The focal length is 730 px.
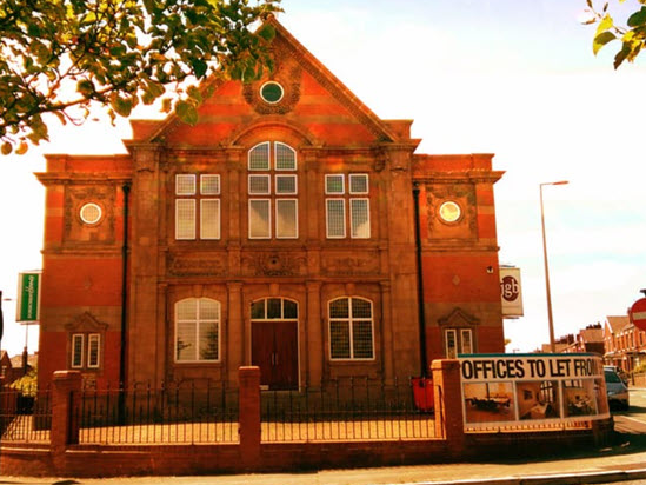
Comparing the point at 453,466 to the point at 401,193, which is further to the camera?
the point at 401,193

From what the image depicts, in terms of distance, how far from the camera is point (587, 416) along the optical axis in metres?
16.7

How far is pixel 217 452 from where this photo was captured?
49.2 ft

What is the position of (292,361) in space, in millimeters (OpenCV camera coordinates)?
(-1064, 4145, 25306)

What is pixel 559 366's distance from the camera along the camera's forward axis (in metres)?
16.7

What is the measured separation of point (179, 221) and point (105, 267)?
121 inches

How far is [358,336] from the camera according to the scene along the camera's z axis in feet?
84.1

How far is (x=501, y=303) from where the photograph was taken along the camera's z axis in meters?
28.0

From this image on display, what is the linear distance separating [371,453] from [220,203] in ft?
43.5

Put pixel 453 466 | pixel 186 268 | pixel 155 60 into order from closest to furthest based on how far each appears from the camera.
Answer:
pixel 155 60 → pixel 453 466 → pixel 186 268

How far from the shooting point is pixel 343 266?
2577 centimetres

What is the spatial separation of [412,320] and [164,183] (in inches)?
396

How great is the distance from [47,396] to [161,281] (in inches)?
297

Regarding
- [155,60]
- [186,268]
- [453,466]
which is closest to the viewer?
[155,60]

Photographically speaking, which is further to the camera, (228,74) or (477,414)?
(477,414)

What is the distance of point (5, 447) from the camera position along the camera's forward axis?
16.4m

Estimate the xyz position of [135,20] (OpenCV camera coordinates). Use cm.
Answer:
(-224, -265, 860)

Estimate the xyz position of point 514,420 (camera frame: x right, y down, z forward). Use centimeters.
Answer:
(418, 388, 1600)

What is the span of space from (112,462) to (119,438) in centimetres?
88

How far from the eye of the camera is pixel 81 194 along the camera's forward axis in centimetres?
2603

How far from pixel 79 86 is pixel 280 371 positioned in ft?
59.6

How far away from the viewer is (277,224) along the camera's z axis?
85.6ft

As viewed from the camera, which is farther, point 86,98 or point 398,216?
point 398,216
